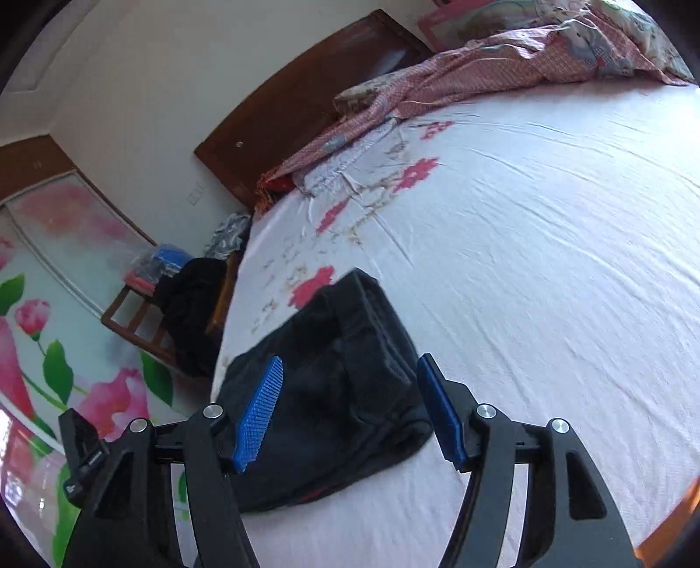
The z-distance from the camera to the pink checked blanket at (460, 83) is 58.1 cm.
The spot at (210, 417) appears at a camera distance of 7.0 cm.
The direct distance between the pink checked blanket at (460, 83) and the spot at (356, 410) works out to 88.3 cm.
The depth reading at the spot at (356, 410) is 16.9 cm.
